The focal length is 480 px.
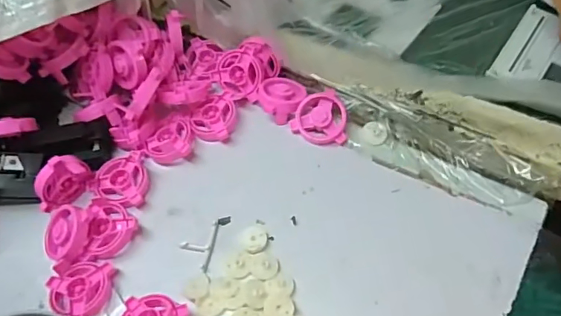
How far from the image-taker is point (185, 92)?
18.35 inches

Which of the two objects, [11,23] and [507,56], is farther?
[507,56]

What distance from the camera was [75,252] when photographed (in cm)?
40.9

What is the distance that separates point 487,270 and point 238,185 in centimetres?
22.4

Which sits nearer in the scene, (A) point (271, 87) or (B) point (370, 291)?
(B) point (370, 291)

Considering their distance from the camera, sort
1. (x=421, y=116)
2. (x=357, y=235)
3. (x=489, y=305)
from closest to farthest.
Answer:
(x=489, y=305) → (x=357, y=235) → (x=421, y=116)

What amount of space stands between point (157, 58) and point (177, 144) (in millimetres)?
96

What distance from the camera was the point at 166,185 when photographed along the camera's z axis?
1.495 ft

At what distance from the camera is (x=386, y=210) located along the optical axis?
42.2 cm

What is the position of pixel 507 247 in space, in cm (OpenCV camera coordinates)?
(18.4, 7.3, 39.2)

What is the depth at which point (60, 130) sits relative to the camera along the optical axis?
1.670 ft

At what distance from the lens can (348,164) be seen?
450 mm

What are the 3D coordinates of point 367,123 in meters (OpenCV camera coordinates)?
(0.083, -0.033, 0.463)

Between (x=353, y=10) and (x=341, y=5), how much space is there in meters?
0.014

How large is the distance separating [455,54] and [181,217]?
1.044 ft

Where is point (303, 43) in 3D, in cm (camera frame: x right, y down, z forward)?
(2.4, -12.0, 50.7)

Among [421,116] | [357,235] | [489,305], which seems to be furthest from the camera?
[421,116]

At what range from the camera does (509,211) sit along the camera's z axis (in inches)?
16.13

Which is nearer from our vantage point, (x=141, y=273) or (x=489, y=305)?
(x=489, y=305)

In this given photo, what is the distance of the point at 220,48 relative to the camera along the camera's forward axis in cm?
52.1

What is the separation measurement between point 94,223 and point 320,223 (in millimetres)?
196

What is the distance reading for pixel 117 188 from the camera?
44.8 cm

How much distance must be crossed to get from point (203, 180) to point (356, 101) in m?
0.166
